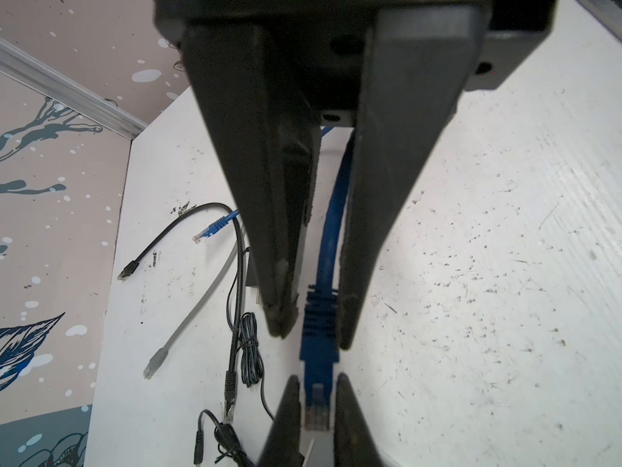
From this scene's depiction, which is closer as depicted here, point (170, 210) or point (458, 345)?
point (458, 345)

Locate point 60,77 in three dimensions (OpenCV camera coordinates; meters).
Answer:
(-0.524, -0.305, 0.550)

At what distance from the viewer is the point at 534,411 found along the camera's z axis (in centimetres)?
15.5

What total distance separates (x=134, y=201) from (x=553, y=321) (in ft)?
2.115

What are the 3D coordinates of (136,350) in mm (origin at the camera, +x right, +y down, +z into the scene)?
(-257, 161, 396)

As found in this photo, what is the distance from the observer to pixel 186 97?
21.16 inches

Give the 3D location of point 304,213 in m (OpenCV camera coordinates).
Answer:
(-0.002, -0.007, 0.097)

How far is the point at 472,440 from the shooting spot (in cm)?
16.7

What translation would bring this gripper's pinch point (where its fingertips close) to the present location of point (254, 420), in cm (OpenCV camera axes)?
(-5.6, 11.9, 16.2)

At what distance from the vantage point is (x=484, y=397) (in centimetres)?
16.9

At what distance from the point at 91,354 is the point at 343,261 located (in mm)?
606

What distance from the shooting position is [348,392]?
8.0cm

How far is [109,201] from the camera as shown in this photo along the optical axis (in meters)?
0.594

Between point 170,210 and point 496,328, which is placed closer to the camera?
point 496,328

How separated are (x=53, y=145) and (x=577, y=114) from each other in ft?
2.636

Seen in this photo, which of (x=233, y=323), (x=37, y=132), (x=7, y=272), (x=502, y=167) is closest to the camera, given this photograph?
(x=502, y=167)

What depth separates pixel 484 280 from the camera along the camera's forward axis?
184 mm

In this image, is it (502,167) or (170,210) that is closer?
(502,167)

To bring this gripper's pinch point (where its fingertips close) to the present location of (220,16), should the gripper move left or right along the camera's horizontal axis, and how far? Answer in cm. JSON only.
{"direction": "left", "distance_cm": 1.9}

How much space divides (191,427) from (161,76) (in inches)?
25.18

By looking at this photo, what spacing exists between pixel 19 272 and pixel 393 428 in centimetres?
60.2

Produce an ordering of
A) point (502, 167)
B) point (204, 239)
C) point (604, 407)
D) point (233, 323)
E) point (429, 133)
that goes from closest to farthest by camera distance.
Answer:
point (429, 133)
point (604, 407)
point (502, 167)
point (233, 323)
point (204, 239)

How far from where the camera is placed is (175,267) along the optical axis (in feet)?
1.305

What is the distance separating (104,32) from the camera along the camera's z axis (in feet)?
1.640

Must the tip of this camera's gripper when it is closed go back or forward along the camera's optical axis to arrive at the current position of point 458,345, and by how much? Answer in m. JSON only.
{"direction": "forward", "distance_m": 0.088}

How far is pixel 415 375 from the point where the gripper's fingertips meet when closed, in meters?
0.132

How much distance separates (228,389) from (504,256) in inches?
10.59
